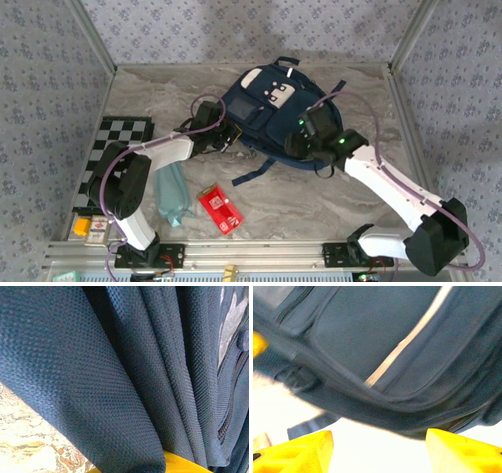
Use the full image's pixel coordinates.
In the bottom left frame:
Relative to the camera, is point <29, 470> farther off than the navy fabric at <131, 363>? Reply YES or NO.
YES

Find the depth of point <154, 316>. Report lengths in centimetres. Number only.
7.0

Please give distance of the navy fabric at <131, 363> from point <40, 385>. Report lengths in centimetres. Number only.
3.2

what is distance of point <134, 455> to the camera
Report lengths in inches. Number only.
2.5

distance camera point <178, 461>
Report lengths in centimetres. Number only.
7.5

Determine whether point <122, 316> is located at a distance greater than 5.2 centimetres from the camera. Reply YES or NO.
YES

